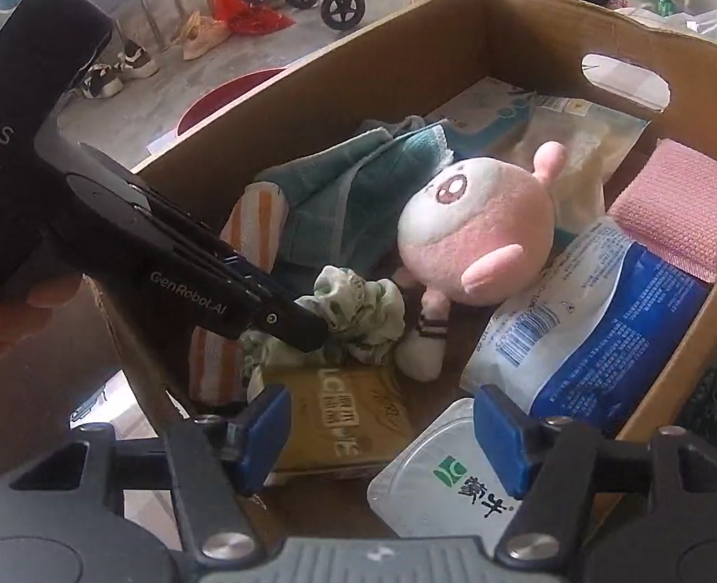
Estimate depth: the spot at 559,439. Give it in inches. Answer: around 3.4 inches
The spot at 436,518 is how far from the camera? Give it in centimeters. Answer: around 19.5 centimeters
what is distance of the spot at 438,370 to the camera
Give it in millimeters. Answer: around 276 millimeters
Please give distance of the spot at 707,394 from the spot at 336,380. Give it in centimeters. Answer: around 18.0 centimeters
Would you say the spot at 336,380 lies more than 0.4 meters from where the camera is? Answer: no
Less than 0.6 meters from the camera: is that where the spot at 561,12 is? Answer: yes
